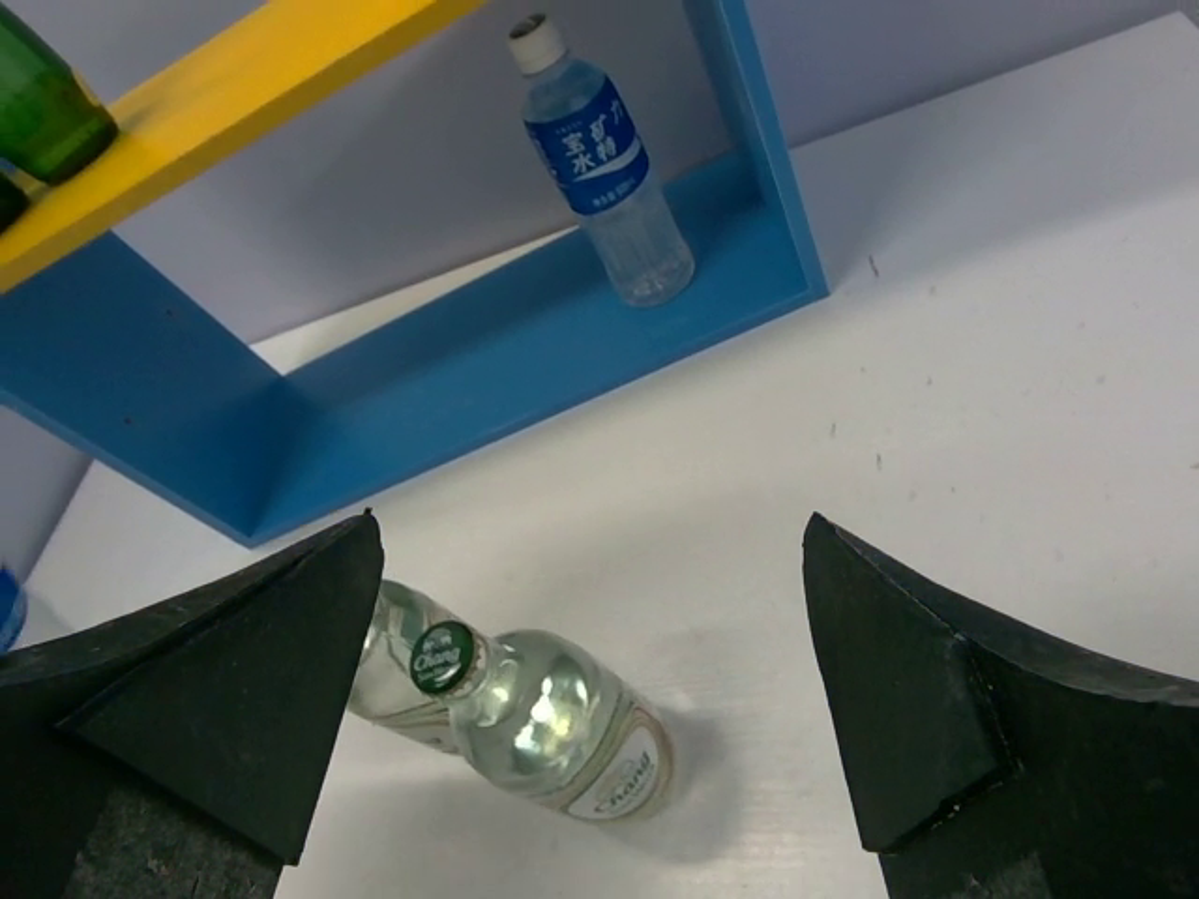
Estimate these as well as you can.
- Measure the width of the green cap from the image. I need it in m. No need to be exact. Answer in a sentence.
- The width across the green cap works out to 0.03 m.
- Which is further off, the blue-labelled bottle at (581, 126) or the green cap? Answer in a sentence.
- Of the blue-labelled bottle at (581, 126) and the green cap, the one sitting further away is the blue-labelled bottle.
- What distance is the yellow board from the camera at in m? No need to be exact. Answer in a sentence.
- In this image, the depth of the yellow board is roughly 0.40 m.
